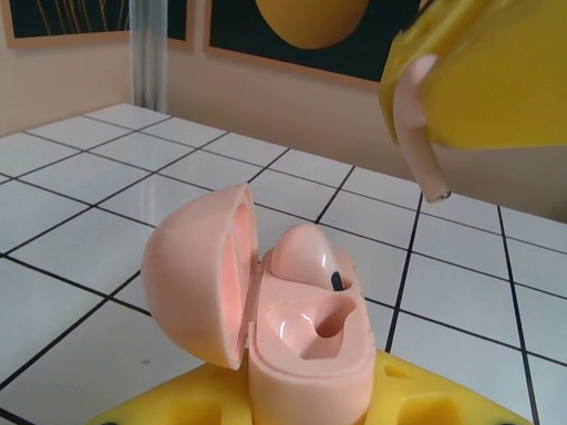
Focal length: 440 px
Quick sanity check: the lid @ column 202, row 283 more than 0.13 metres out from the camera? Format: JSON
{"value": false}

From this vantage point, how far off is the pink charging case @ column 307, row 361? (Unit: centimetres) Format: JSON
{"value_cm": 6.4}

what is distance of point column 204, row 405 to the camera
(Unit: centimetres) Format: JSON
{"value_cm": 6.8}

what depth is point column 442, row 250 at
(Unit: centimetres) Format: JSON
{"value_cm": 45.0}

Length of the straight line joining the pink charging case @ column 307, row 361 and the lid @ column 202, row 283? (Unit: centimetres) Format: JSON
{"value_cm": 1.9}

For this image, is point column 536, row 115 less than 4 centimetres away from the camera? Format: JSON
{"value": false}

